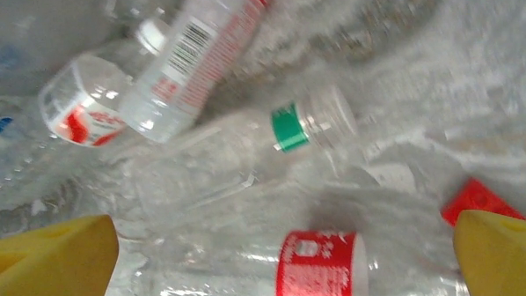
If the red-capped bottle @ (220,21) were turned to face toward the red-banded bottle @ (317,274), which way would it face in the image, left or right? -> right
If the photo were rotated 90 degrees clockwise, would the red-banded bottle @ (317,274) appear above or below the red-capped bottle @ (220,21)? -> below
